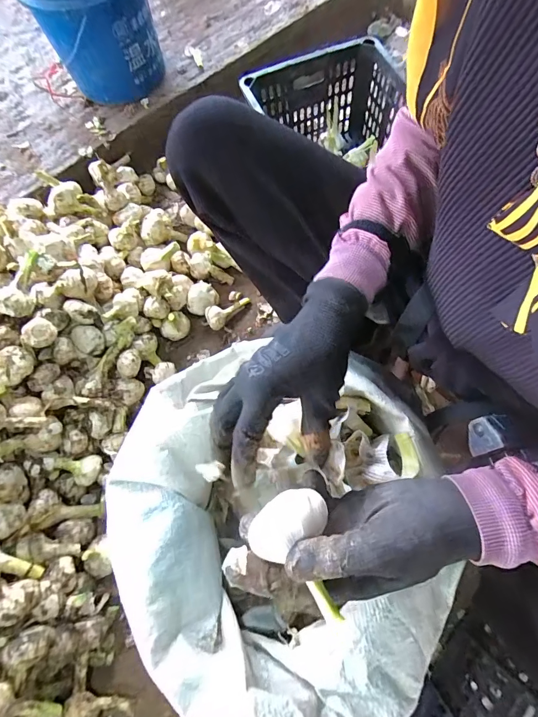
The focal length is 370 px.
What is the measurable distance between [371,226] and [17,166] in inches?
33.07

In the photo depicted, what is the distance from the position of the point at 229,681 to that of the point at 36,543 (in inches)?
16.41

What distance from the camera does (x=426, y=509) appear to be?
10.04 inches

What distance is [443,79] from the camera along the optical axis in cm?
23.2

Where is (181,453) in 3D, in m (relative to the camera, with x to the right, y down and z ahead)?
(-0.084, 0.090, 0.374)

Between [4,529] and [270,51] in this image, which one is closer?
[4,529]

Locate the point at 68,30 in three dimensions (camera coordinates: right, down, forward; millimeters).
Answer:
(-379, -624, 681)

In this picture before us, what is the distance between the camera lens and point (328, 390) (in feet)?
0.981

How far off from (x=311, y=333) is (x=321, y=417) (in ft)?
0.221

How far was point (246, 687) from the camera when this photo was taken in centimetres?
30.5

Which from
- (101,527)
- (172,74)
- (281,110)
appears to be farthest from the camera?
(172,74)

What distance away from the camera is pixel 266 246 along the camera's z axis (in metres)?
0.452

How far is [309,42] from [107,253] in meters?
0.865

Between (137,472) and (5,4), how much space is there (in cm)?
118.2

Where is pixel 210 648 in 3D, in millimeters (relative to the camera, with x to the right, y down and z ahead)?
(-49, 248, 345)

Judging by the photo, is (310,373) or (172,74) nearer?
(310,373)

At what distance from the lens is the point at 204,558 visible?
375mm

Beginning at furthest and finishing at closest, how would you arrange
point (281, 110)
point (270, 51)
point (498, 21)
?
point (270, 51), point (281, 110), point (498, 21)

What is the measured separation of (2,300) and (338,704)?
627 millimetres

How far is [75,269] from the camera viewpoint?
24.45 inches

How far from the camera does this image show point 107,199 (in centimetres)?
77.6

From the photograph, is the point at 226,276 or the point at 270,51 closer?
the point at 226,276

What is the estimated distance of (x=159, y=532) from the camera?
0.353 metres
